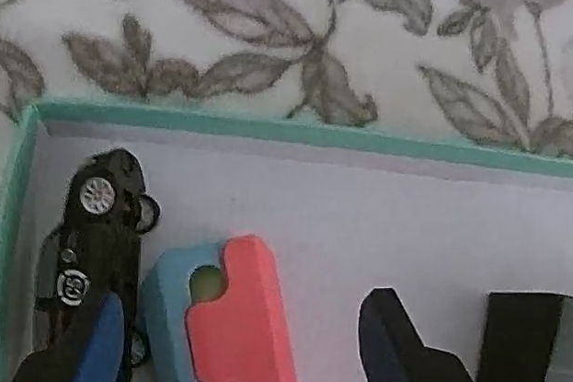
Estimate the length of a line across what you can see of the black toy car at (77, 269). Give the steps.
Physical size ≈ 3.0 cm
Endpoints: (37, 266), (139, 275)
Size in pixels = √((139 - 37)² + (275 - 266)²) = 102 px
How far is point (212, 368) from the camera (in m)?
0.158
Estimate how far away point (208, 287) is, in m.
0.166
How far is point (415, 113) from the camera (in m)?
0.218
